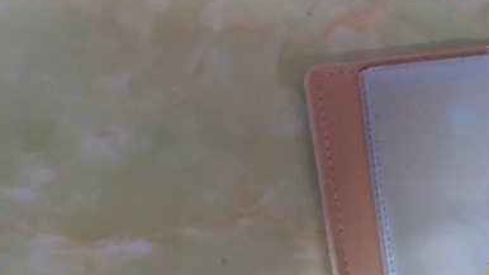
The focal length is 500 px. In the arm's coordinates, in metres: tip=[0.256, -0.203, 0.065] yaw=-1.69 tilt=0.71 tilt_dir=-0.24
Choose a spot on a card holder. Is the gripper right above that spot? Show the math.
Card holder: pixel (454, 156)
Going straight down, the gripper lands at: (220, 218)
Error right in the picture ~ 0.071 m
Error up in the picture ~ 0.019 m
Picture right, in the arm's axes = (cos(yaw), sin(yaw)) = (cos(-1.69), sin(-1.69)) = (-0.119, -0.993)
Picture up, in the arm's axes = (-sin(yaw), cos(yaw)) = (0.993, -0.119)
Move = error right * picture right + error up * picture up = 0.071 * (-0.119, -0.993) + 0.019 * (0.993, -0.119) = (0.010, -0.073) m
Goal = tip + move = (0.256, -0.203) + (0.010, -0.073) = (0.266, -0.276) m
Distance to move = sqrt(0.010**2 + (-0.073)**2) = 0.074 m
Lined up (within 0.02 m)? 0.074 >= 0.02, so no
